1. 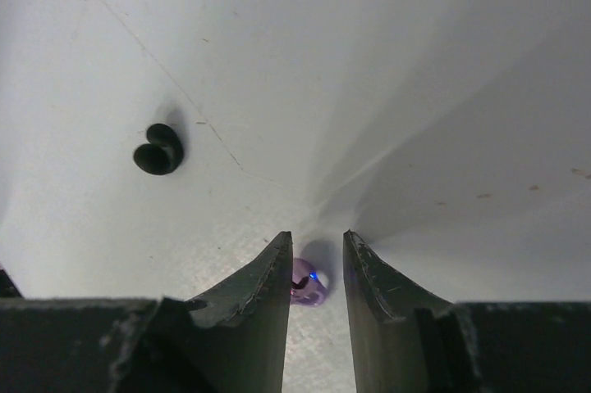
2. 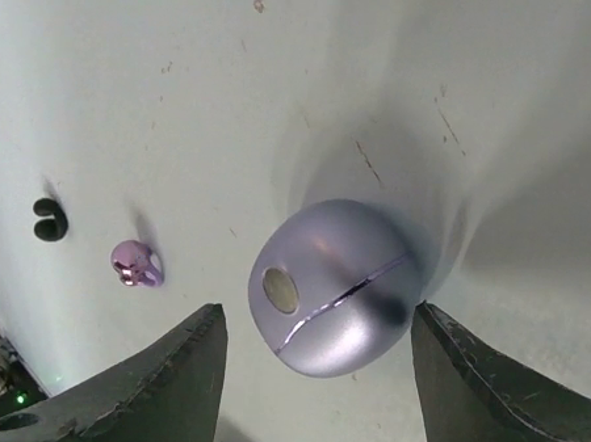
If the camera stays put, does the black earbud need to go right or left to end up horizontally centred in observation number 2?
right
